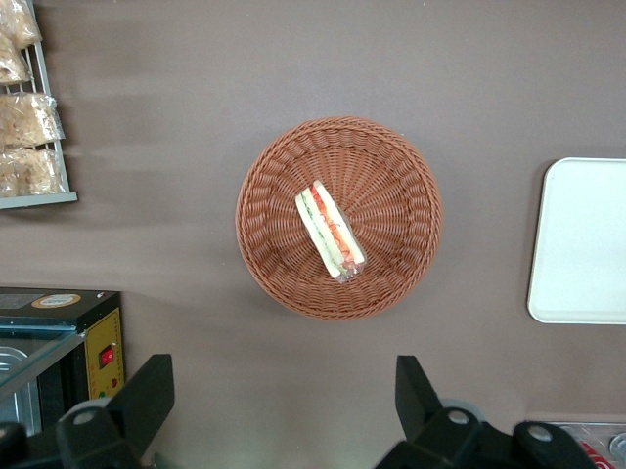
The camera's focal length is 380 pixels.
Would a photo of the sandwich taken from the same distance as one of the round reddish-brown basket at (x=269, y=254) show it larger? Return JSON.
Answer:
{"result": "no"}
If you need the shorter item, which of the round reddish-brown basket at (x=269, y=254) or the sandwich should you not choose? Return JSON.
Answer:
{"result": "the round reddish-brown basket"}
